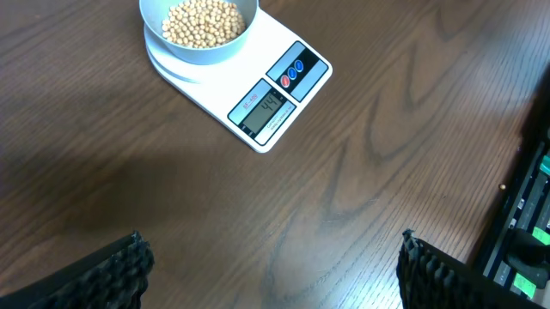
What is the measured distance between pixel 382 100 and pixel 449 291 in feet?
1.103

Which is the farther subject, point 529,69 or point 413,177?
point 529,69

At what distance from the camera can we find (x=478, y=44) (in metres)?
0.427

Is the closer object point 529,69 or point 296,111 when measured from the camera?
point 296,111

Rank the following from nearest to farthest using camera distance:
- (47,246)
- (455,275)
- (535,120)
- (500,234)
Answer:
1. (455,275)
2. (47,246)
3. (500,234)
4. (535,120)

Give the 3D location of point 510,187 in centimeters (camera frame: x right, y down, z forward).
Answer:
(30.7, 4.4, 36.4)

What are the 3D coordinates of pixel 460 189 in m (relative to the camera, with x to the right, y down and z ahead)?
(0.235, 0.045, 0.355)

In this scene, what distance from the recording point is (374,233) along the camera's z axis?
0.326 m

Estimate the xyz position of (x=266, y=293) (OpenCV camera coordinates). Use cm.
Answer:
(-1.1, 14.7, 29.5)

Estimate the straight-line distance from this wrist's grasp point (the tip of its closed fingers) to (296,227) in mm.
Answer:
229

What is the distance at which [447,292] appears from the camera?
0.249 feet

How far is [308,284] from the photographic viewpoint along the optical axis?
0.991 ft

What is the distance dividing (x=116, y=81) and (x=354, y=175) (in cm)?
31.4

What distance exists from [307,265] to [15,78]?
404 millimetres

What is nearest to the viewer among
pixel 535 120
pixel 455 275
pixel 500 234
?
pixel 455 275

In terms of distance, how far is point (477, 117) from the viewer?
389 mm

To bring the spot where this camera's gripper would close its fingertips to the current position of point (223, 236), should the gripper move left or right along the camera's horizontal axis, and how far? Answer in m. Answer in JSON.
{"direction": "left", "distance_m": 0.057}

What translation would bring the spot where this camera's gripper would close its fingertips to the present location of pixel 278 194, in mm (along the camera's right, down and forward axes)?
(2, 13, 230)

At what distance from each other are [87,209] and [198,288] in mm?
146

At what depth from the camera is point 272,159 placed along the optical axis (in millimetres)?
336

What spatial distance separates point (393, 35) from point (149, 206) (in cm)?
40.4

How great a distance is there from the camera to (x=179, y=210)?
1.007 feet

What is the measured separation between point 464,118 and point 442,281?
0.385m

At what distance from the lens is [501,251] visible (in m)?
0.329

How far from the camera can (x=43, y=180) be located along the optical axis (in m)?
0.299

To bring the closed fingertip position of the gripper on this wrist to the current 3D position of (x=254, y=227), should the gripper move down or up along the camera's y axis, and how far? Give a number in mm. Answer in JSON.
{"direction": "down", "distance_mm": 48}
